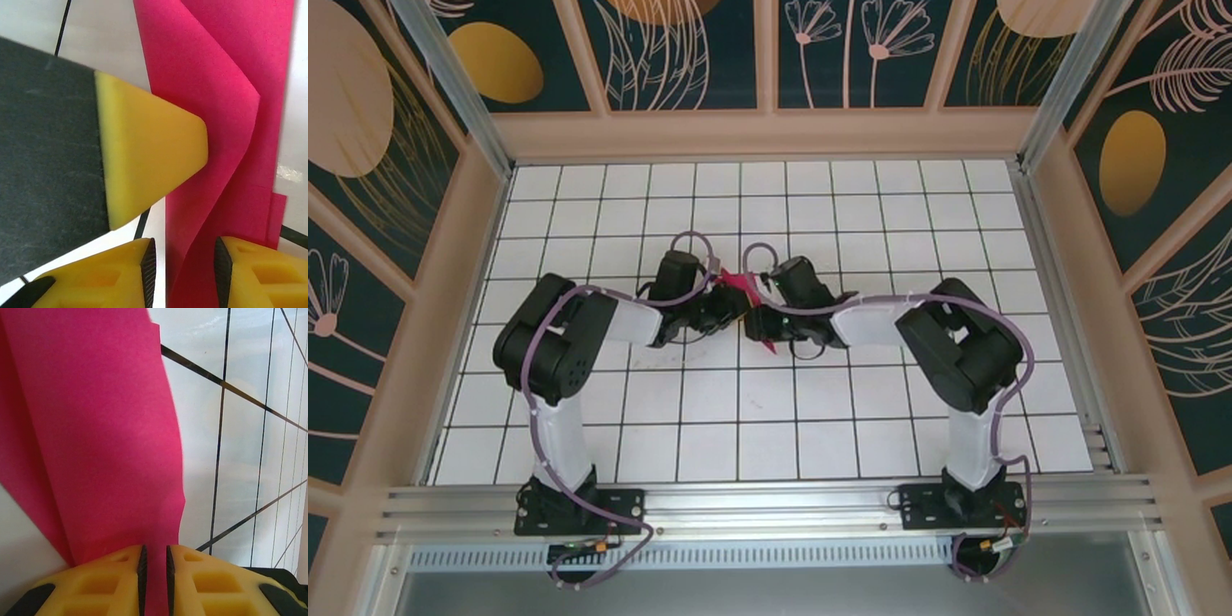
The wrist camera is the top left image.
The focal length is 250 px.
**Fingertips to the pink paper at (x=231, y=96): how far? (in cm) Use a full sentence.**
The pink paper at (x=231, y=96) sits 6 cm from the gripper's fingertips.

